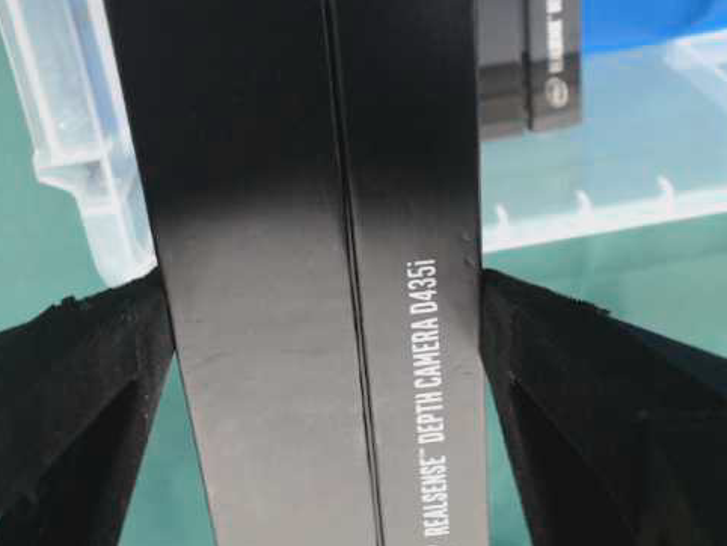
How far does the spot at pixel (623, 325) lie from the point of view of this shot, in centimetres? 12.7cm
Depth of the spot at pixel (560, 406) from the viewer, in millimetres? 119mm
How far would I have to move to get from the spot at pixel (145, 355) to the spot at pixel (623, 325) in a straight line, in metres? 0.070m
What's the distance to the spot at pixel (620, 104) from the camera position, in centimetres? 41.6cm
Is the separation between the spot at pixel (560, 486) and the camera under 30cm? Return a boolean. true
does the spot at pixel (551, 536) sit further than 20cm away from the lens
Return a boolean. false
